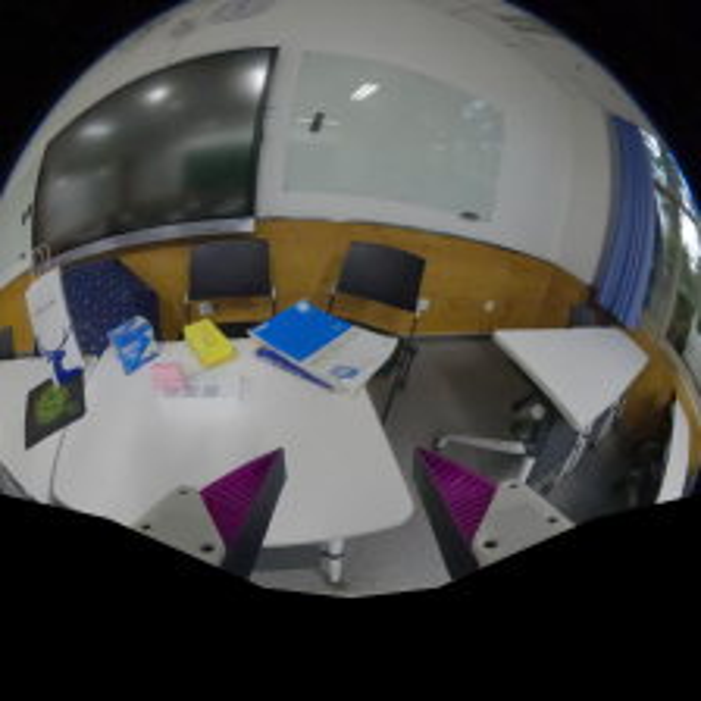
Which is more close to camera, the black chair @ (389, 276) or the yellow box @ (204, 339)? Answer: The yellow box
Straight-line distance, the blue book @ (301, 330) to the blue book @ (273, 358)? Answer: About 11.9 centimeters
